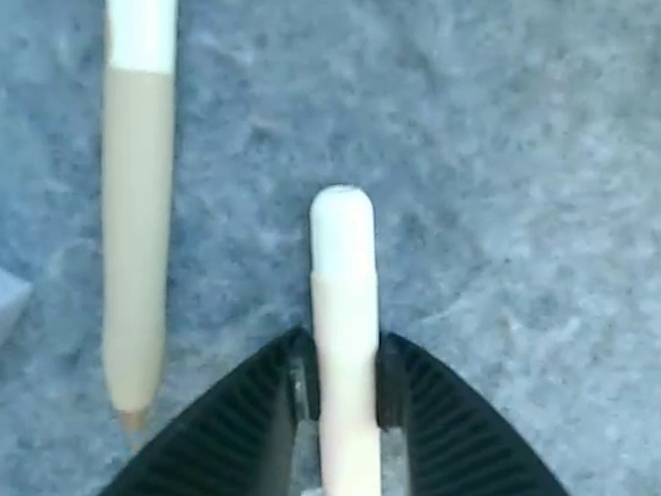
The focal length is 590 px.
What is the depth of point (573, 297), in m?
0.121
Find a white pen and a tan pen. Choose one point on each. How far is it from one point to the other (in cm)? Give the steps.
White pen: at (341, 265), depth ~ 11.1 cm
Tan pen: at (136, 169), depth ~ 10.3 cm
Gap in the image plane ~ 3.9 cm
Depth gap = 11.1 - 10.3 = 0.8 cm
Straight-line distance = sqrt(gap in the image plane**2 + depth gap**2) = sqrt(3.9**2 + 0.8**2) = 4.0 cm
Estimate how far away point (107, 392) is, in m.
0.127
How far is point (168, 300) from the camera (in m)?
0.121
